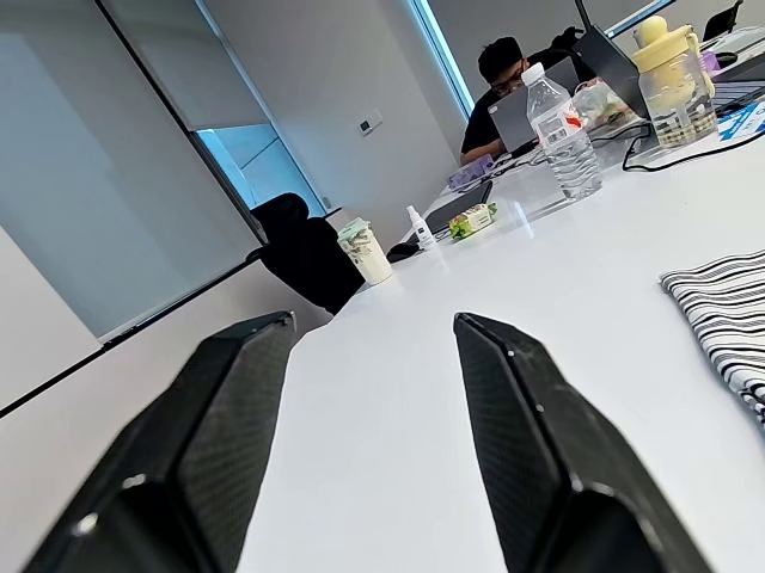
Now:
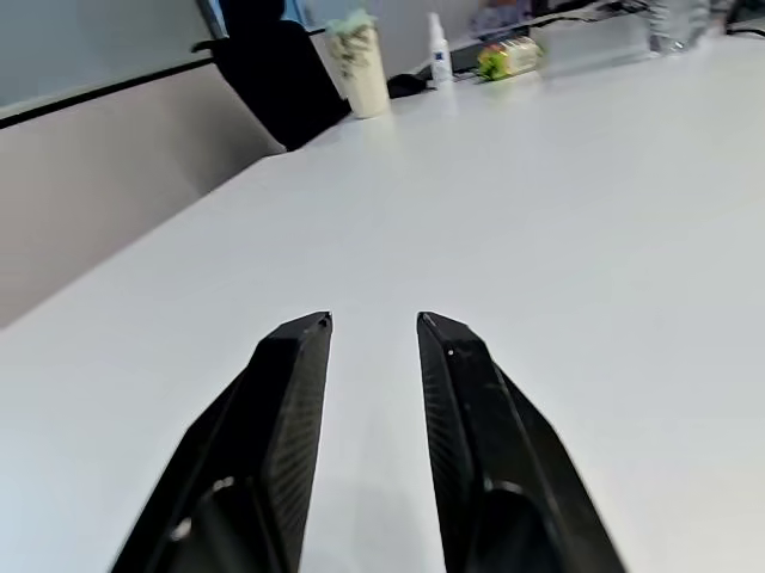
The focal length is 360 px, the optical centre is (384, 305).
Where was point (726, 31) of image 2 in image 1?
[622, 168]
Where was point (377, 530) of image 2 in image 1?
out of view
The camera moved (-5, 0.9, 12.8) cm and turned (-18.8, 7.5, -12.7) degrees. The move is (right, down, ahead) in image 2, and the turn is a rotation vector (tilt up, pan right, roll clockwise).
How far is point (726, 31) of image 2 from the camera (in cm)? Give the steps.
In image 1: (622, 168)
Lens distortion: too large to triangulate
Depth by eye ≈ 46.0 cm
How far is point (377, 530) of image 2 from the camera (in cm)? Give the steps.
In image 1: out of view, so can't triangulate
Depth by eye ≈ 12.4 cm
